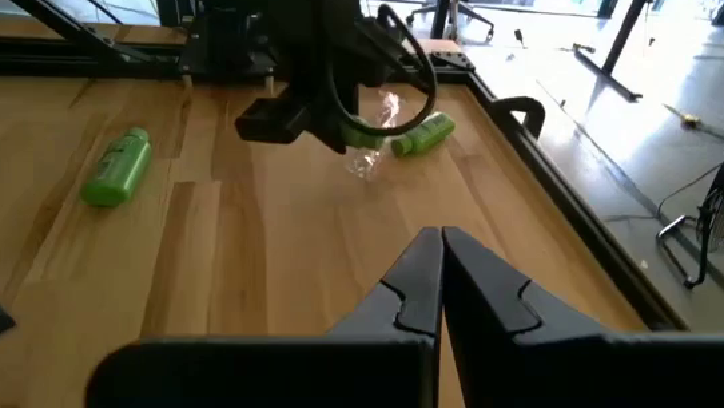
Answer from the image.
[request] Teleop here, how wide is the green bottle at (124, 159) so I can set the jaws?
[reply] roughly 1.6 inches
[request] At what distance from the camera does the green bottle at (124, 159) appear?
[reply] roughly 16.2 inches
